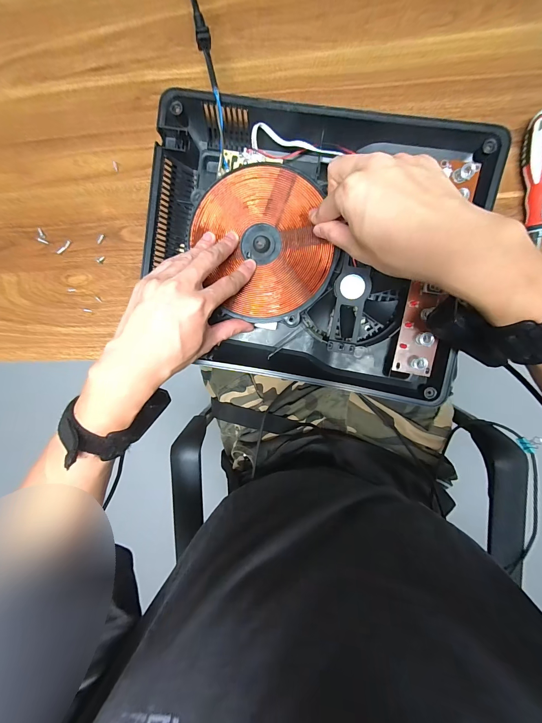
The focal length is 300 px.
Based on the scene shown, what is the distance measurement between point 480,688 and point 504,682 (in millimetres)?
17

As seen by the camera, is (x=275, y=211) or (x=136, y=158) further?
(x=136, y=158)

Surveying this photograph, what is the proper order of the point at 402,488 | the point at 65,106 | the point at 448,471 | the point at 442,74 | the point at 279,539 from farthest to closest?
the point at 448,471, the point at 402,488, the point at 65,106, the point at 442,74, the point at 279,539

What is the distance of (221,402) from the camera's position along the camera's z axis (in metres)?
0.56

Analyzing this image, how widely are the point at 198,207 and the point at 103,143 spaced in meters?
0.18

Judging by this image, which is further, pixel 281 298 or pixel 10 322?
pixel 10 322

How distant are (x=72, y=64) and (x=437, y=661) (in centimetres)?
67.9

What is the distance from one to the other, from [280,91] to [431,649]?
0.53 m

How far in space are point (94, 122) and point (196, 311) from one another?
31.8cm

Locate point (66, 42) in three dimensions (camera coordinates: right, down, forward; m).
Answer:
(-0.248, -0.386, 0.358)

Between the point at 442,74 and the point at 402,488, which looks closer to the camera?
the point at 442,74

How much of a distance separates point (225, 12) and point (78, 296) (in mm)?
379

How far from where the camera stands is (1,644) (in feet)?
1.03

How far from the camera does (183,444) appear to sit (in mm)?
500

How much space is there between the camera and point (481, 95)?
0.33 meters

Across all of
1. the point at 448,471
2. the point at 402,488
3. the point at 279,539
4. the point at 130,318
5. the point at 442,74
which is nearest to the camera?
the point at 130,318

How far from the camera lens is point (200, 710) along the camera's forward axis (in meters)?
0.18

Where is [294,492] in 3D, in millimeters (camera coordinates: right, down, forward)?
(30, 171, 385)

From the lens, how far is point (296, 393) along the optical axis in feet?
1.78

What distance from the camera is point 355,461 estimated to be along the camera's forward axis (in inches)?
18.35

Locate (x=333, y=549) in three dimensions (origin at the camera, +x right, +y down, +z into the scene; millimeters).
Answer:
(58, 174, 273)

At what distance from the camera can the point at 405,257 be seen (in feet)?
0.67

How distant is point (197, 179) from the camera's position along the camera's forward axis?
1.120ft
